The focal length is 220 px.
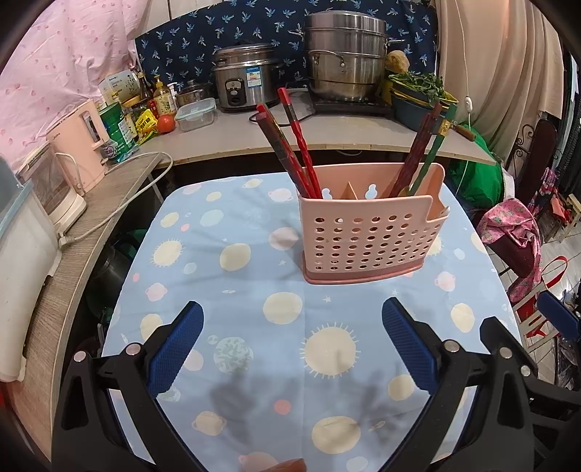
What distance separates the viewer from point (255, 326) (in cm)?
27.0

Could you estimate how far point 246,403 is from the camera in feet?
0.667

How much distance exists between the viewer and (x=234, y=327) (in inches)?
10.63

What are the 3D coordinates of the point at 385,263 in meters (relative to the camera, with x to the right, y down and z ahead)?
(0.124, 0.037, 0.274)

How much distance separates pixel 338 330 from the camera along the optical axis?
25.5 cm

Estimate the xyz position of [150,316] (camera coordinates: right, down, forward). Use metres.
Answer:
(-0.218, 0.126, 0.281)

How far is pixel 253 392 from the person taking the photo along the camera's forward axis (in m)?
0.213

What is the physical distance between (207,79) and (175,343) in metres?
1.189

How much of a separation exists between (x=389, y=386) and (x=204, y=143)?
683 mm

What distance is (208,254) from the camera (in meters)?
0.356

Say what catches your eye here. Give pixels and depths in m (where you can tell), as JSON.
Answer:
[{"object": "pink kettle", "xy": [80, 145]}, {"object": "green chopstick", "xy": [431, 155], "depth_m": 0.187}, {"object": "steel steamer pot", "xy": [345, 58], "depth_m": 0.492}, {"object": "blue planet-print cloth", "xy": [254, 291], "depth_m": 0.304}, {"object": "rice cooker", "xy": [243, 82], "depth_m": 0.620}, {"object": "counter", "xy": [327, 134], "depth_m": 0.547}]

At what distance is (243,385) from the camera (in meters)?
0.219

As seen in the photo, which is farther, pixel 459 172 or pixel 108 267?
pixel 459 172

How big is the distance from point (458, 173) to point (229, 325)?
37.05 inches

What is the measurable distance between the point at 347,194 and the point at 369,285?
12.8 cm

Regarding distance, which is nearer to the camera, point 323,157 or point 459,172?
point 323,157

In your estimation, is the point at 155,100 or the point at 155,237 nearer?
the point at 155,237

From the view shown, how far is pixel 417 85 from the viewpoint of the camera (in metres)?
0.470
